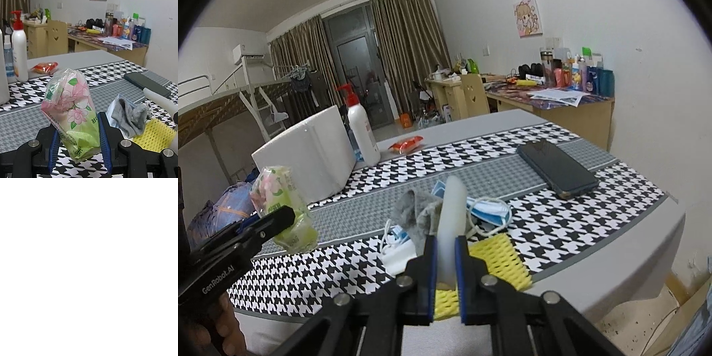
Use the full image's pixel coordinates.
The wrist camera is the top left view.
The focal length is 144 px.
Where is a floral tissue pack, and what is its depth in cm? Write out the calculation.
Pixel: (72, 112)
Edge pixels: (50, 122), (95, 108)
Size in the image = √((95 − 50)² + (122 − 108)²) = 47 px
Actual size ≈ 3.4 cm
Depth = focal length × actual size ÷ size in the image = 144 × 3.4 ÷ 47 = 10.4 cm
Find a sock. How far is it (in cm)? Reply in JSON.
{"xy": [131, 117], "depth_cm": 23.1}
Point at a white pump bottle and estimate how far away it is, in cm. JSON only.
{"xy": [19, 54], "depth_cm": 35.8}
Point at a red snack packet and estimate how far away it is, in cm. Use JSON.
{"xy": [45, 67], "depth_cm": 44.9}
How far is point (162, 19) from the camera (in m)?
1.00
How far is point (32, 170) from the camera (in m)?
0.06
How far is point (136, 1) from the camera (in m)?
1.15
